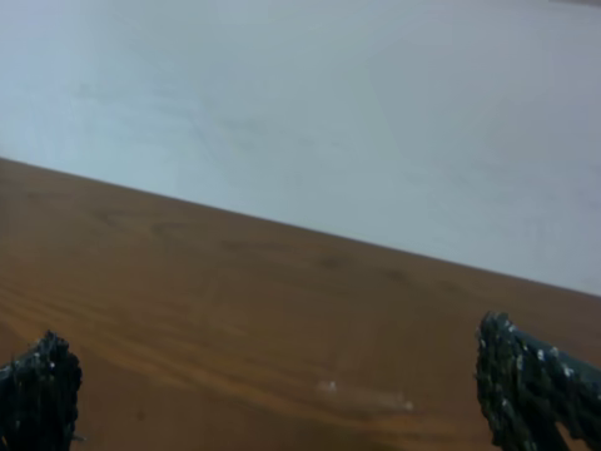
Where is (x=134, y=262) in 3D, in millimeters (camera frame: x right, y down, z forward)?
(-201, 45, 475)

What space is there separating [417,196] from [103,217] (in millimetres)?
450

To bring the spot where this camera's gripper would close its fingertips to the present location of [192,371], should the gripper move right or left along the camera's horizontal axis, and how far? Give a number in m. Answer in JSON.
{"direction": "left", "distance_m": 0.087}

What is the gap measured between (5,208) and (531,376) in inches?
24.85

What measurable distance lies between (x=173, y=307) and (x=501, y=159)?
18.26 inches

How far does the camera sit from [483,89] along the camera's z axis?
538 millimetres

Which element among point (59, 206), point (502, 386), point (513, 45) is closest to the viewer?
point (502, 386)

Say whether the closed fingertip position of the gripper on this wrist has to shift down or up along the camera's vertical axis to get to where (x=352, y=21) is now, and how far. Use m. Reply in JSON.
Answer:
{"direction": "up", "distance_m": 0.294}

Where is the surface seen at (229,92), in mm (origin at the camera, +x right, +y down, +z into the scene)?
(-102, -191, 574)

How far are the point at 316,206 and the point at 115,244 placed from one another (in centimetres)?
29.3

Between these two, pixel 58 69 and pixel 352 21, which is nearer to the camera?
pixel 352 21

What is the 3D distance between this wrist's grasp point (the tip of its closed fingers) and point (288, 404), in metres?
0.275

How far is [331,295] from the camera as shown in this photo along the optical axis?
49.8 centimetres

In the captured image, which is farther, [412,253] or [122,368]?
[412,253]

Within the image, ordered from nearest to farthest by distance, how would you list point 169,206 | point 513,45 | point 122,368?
point 122,368, point 513,45, point 169,206

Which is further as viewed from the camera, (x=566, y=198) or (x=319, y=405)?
(x=566, y=198)

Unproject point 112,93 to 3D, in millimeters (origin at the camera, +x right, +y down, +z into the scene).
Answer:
(-288, -202, 594)

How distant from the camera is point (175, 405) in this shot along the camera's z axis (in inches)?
12.50

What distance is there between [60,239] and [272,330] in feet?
0.956

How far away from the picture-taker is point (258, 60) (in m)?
0.553

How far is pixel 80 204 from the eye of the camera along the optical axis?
569 mm

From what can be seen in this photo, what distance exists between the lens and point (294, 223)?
0.643 metres

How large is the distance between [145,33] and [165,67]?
2.05 inches

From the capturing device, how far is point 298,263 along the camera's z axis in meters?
0.548

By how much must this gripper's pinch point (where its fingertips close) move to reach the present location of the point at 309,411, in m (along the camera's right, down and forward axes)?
(0.016, 0.121, 0.248)

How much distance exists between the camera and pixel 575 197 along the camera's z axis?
22.79 inches

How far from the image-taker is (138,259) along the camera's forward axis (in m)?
0.482
